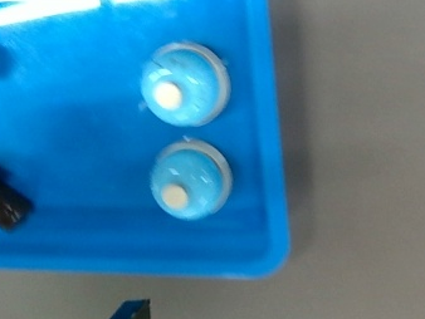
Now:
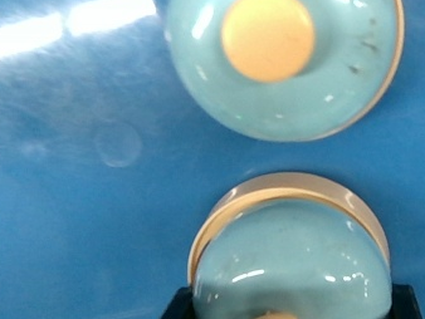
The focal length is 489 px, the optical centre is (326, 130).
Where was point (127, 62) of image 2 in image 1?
[130, 90]
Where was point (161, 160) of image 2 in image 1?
[143, 128]
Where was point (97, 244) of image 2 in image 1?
[118, 160]
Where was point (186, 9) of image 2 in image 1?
[146, 83]
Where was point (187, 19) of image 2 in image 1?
[146, 86]
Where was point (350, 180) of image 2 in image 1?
[214, 140]
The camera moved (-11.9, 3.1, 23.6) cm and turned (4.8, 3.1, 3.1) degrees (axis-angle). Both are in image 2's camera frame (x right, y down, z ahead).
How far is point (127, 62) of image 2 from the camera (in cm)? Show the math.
Match in image 1: (130, 90)
Lens distortion: small
Corrected for the turn = (130, 90) rotated by (-4.8, -3.1, -3.1) degrees = (98, 142)
Shift in y = 142 - 62 = 80 px
Pixels from centre = 142 - 130 = 12 px
Depth = (focal length · move down - pixels from centre · move ahead) / shift = (489 · 3.1 - 12 · 23.6) / 80 = (1515.9 - 283.2) / 80 = 1232.7 / 80 = 15.4 cm
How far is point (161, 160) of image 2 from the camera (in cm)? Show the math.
Match in image 1: (143, 128)
Lens distortion: small
Corrected for the turn = (143, 128) rotated by (-4.8, -3.1, -3.1) degrees = (113, 180)
Shift in x = 113 - 161 = -48 px
Pixels from centre = 113 - 326 = -213 px
Depth = (focal length · move right - pixels from centre · move ahead) / shift = (489 · (-11.9) - (-213) · 23.6) / (-48) = (-5819.1 - (-5026.8)) / (-48) = -792.3 / (-48) = 16.5 cm
